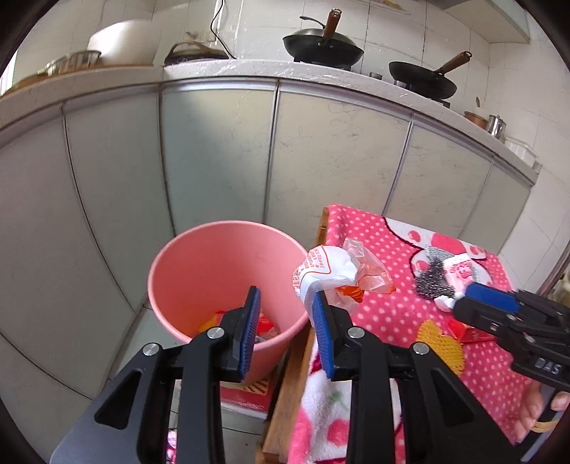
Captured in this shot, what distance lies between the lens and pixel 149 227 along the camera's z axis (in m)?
0.638

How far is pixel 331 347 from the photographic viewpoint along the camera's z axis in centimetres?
7.2

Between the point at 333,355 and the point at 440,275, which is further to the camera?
the point at 440,275

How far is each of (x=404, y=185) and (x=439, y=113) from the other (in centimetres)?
26.4

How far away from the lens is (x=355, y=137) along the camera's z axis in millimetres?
549

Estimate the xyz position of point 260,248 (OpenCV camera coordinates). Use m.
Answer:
(-0.042, 0.023, 0.368)

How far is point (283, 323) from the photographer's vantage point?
1.279 ft

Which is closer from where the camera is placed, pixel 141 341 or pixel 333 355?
pixel 333 355

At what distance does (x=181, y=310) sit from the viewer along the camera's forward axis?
1.018 ft

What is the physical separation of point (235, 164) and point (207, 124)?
154mm

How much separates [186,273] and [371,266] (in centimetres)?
28.5

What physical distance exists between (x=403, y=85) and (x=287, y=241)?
2.071ft

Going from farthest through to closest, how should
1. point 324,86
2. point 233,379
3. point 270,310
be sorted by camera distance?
point 324,86 > point 270,310 > point 233,379

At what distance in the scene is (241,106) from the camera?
1.724ft

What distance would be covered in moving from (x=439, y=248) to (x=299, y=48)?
2.527 feet

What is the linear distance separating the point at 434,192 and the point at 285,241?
585 millimetres

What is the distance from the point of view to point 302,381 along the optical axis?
17.4 centimetres

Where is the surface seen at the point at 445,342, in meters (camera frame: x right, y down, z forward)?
(0.193, 0.130, 0.189)

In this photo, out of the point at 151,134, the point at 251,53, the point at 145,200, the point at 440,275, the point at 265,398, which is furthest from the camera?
the point at 251,53

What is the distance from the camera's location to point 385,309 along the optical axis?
0.247m

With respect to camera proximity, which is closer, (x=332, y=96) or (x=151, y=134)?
(x=332, y=96)

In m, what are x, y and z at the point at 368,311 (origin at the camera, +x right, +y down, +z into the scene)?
(0.100, 0.093, 0.242)

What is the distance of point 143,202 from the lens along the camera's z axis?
0.577 m
